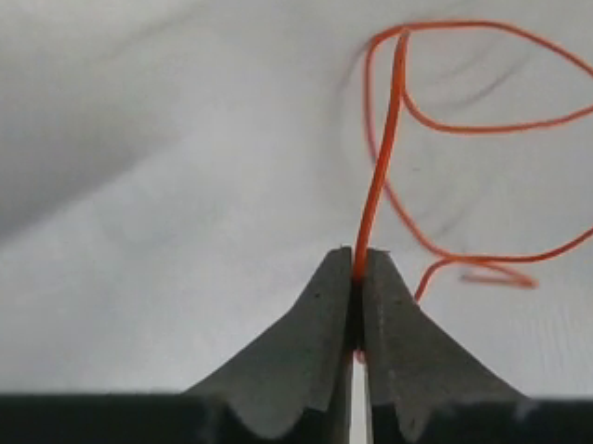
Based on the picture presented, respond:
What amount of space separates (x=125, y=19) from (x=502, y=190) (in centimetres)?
14.4

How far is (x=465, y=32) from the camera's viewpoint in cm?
22.2

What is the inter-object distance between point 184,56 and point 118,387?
0.283 ft

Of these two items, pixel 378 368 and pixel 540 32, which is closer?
pixel 378 368

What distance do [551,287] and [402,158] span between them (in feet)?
0.333

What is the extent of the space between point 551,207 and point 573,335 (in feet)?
0.214

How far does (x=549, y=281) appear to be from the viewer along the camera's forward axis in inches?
11.07

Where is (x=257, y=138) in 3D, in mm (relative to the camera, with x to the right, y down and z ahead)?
(-12, -22, 193)

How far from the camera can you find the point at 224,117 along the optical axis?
0.186 metres

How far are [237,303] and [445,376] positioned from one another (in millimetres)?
127

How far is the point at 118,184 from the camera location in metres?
0.177

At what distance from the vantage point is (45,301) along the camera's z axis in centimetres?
17.6

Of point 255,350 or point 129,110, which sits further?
point 129,110

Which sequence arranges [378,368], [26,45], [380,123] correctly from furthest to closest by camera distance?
[380,123]
[26,45]
[378,368]

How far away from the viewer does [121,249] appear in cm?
18.2

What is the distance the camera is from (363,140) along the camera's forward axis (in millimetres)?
212

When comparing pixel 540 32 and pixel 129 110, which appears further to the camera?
pixel 540 32

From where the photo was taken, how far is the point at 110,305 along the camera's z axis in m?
0.185

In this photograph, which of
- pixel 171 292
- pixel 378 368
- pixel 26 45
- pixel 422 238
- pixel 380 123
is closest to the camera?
pixel 378 368

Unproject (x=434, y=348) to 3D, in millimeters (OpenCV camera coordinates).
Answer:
(17, 16, 93)

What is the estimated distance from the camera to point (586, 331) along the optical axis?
305 mm

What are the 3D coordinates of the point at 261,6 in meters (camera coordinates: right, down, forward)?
(-0.010, -0.054, 0.182)
